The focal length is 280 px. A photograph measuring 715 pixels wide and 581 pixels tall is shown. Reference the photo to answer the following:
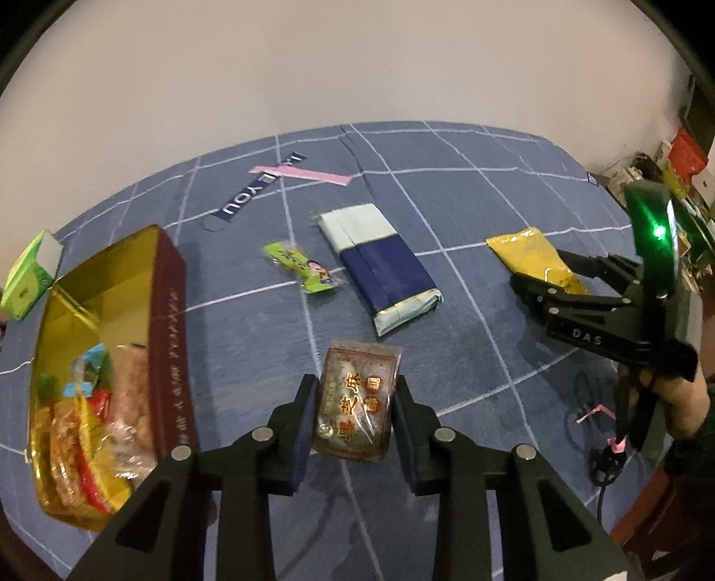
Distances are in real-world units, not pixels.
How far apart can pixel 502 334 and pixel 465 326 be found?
1.22 inches

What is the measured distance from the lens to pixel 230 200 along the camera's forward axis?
0.878 feet

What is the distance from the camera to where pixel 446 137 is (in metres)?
0.35

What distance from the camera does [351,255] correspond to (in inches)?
7.83

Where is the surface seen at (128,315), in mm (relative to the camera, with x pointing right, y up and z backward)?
(-208, -6, -192)

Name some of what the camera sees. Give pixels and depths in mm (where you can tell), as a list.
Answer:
- small green candy (304,265): 195 mm
- open dark red toffee tin (166,286): 171 mm
- green box (31,271)
- brown clear-wrapped snack packet (352,416)
- cable (613,460)

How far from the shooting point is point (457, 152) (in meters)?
0.32

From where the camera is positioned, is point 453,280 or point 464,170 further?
point 464,170

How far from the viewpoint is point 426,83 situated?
0.32m

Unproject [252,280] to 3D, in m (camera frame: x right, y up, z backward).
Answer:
(-0.081, 0.022, -0.211)

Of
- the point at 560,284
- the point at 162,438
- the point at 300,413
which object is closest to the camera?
the point at 300,413

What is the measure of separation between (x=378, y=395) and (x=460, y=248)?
173mm

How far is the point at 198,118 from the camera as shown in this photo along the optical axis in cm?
28.9

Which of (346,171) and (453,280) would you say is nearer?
(453,280)

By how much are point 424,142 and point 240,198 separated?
0.861 feet

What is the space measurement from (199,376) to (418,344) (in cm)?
15.5

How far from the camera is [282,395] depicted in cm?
16.4

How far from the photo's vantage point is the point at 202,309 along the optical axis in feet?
0.65
